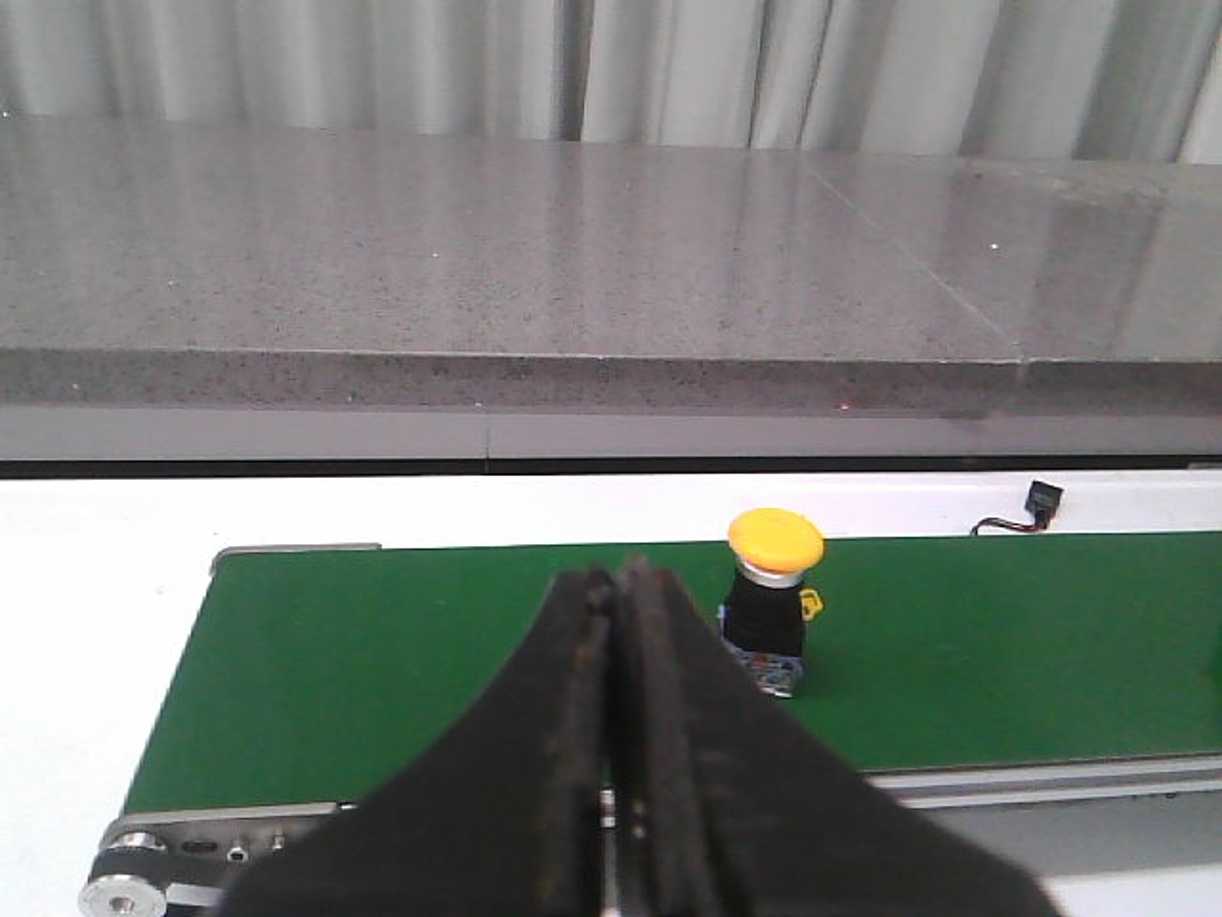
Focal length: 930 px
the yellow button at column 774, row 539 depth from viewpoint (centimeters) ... 37.9
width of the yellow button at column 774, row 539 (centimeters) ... 3.8
